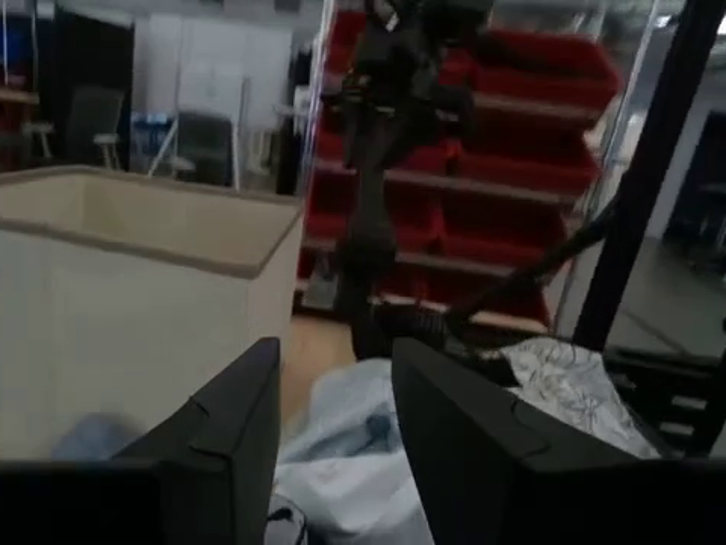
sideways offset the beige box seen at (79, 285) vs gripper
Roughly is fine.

6 inches to the left.

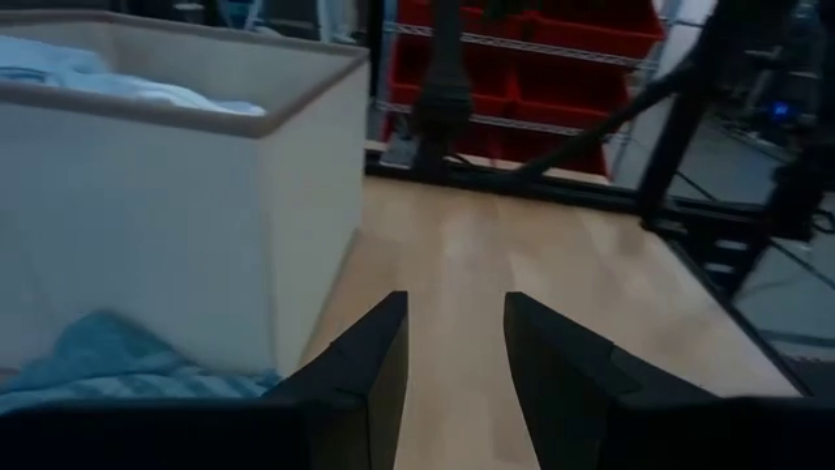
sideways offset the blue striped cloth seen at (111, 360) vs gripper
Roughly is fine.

7 inches to the left.

